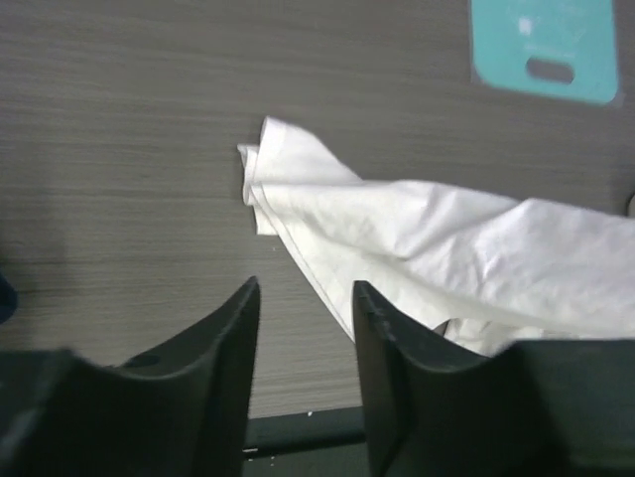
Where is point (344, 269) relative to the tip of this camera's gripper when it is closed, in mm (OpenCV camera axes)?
(32, 13, 274)

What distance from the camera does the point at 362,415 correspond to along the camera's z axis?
1.402 feet

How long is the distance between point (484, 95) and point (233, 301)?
1.623ft

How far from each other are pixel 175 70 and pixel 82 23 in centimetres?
9.4

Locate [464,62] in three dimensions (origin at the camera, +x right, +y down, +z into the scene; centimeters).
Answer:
(18.9, -23.0, 49.8)

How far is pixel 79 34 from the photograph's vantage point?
14.90 inches

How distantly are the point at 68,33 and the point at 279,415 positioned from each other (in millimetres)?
434

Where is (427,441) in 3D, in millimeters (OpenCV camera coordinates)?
(18, 34, 65)

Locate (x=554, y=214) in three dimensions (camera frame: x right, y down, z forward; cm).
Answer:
(26.8, -3.0, 44.0)

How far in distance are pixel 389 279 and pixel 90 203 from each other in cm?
31.1

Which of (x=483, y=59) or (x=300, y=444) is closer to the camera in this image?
(x=300, y=444)

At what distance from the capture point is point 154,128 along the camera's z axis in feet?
1.281

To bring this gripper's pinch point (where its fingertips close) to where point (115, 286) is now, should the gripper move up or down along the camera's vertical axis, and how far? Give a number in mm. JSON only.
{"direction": "down", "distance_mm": 26}

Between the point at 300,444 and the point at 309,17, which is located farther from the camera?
the point at 309,17

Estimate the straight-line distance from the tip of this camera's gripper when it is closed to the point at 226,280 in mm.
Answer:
266

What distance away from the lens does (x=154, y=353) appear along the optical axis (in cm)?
8.1

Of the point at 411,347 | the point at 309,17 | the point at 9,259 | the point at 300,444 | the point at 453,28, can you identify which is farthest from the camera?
the point at 453,28

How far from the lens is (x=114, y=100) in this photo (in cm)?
38.2

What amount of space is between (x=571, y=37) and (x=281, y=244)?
1.693 feet

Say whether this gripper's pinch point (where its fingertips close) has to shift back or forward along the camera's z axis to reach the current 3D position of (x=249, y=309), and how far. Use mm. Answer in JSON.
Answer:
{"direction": "back", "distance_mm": 25}

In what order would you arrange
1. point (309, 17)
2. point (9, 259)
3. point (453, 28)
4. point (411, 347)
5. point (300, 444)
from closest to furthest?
point (411, 347) < point (9, 259) < point (300, 444) < point (309, 17) < point (453, 28)

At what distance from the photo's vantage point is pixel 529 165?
0.513 meters

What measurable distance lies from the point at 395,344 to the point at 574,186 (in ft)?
1.862

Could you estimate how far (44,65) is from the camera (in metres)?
0.368

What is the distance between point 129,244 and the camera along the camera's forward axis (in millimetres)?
376

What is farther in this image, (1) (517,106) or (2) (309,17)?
(1) (517,106)

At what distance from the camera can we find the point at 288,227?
1.349ft
